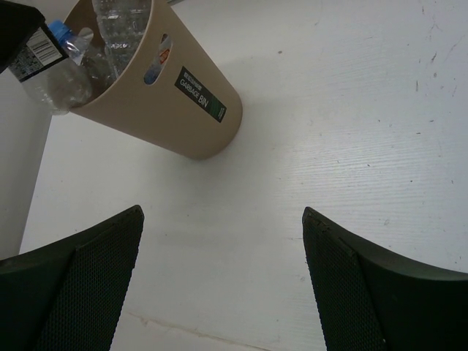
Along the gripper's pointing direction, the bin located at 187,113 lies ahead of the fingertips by 9.3 inches.
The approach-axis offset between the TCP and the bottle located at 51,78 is 7.1 inches.
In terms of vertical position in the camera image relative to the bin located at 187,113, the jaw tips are further down.
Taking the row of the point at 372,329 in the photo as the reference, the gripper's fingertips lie above it.
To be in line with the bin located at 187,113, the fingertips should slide 2.3 inches to the left.
